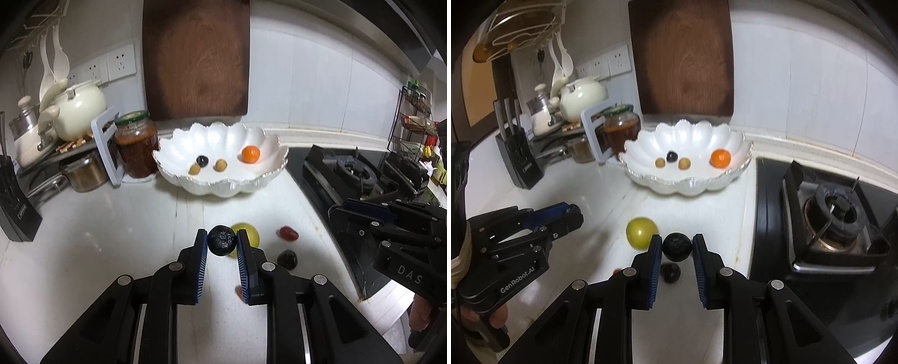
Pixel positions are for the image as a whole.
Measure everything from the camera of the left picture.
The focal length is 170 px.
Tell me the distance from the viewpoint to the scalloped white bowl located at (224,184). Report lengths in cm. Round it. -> ~25 cm
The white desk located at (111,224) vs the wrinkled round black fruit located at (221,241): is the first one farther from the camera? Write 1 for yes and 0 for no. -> 1
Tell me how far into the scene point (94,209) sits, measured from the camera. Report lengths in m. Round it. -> ~0.30 m
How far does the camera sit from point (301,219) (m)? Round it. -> ~0.28 m
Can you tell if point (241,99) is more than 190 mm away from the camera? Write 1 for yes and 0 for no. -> 1
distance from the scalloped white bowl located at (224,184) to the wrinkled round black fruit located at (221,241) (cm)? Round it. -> ~14 cm
